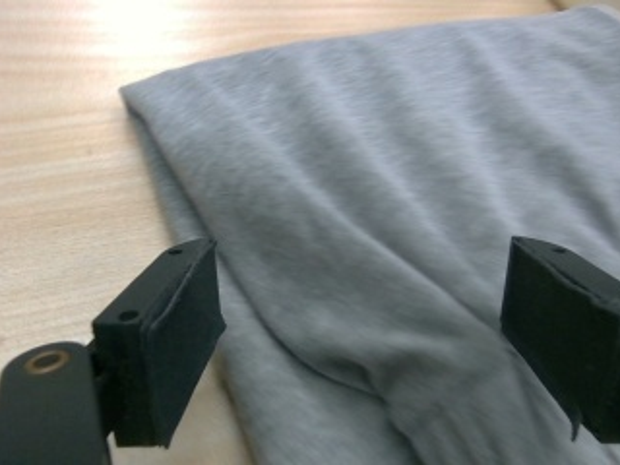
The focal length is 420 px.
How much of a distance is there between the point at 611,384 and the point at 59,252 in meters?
0.139

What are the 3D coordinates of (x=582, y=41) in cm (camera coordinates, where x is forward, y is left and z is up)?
(21.5, -14.4, 10.1)

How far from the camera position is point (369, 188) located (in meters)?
0.141

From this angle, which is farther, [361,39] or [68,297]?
[361,39]

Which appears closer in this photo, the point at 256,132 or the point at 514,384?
the point at 514,384

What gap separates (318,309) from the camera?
0.377ft

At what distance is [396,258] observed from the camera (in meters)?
0.123

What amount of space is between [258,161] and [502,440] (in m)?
0.100

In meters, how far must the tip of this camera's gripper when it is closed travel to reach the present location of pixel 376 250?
0.011

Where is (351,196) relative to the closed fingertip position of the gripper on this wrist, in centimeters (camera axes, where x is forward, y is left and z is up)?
(2.6, 0.1, 1.9)

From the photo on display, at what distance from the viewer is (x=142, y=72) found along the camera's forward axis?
0.560 feet

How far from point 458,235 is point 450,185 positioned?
0.078 feet

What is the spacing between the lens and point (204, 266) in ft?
0.299

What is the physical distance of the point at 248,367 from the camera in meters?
0.101

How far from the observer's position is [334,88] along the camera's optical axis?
16.8 centimetres

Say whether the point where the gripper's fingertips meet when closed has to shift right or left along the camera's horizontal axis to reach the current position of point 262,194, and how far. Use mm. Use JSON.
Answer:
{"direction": "left", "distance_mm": 29}

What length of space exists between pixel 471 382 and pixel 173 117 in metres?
0.121

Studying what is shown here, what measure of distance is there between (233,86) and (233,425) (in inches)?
4.50

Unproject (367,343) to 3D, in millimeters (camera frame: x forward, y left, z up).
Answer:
(108, -15, -29)

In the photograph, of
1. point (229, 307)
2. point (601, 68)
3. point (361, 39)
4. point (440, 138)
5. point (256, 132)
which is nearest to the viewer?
point (229, 307)

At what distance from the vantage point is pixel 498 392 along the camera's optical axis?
0.337 feet

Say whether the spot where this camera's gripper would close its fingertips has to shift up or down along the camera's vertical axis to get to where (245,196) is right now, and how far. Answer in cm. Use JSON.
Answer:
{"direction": "up", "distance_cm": 1.8}

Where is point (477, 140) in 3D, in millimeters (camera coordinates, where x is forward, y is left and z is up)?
(174, -71, 39)

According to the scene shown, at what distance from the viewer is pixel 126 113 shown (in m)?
0.159

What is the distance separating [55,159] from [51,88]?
0.110 feet

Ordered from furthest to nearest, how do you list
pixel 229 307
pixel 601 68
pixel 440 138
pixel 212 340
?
pixel 601 68 > pixel 440 138 > pixel 229 307 > pixel 212 340

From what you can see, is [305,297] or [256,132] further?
[256,132]
